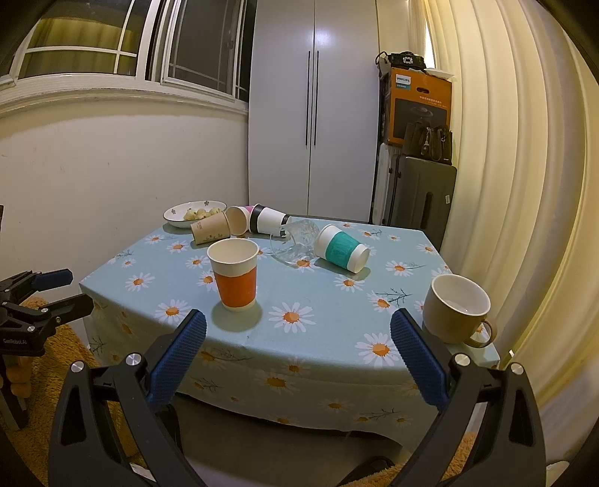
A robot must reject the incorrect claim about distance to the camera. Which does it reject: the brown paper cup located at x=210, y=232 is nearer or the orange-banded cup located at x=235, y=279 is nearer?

the brown paper cup is nearer

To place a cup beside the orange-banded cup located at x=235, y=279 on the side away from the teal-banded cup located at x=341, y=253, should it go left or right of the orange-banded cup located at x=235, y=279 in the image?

left

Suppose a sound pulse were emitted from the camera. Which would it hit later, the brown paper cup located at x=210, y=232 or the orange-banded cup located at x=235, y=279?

the brown paper cup

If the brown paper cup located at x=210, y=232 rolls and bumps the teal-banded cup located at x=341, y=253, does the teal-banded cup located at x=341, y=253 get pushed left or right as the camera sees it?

right

